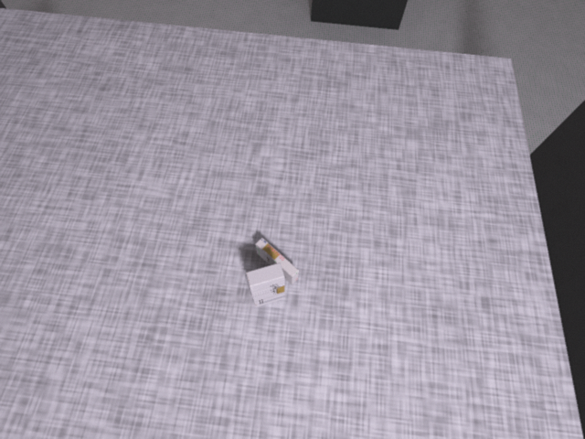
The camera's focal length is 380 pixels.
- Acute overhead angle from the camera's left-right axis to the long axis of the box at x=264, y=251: 43°
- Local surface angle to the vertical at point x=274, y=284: 0°
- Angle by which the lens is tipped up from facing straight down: 26°
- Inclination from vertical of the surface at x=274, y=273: 89°
